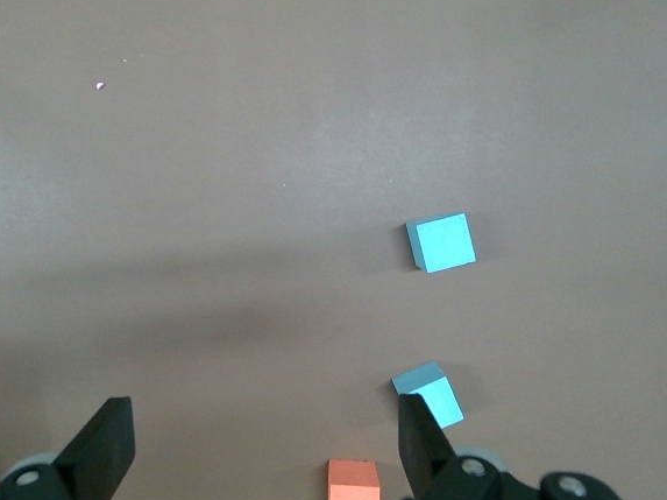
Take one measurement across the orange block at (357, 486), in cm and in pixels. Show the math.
Real size ~ 6.2 cm
Edges: (328, 486), (378, 486)
Size in the image = 378 - 328 = 50 px
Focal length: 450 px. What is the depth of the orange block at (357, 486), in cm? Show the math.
Distance = focal length * real size / size in the image = 450 * 6.2 / 50 = 55.8 cm
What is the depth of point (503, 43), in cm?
56.4
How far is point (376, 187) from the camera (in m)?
0.581
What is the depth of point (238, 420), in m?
0.609
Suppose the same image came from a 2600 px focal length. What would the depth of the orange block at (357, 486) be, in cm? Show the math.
Distance = focal length * real size / size in the image = 2600 * 6.2 / 50 = 322.4 cm
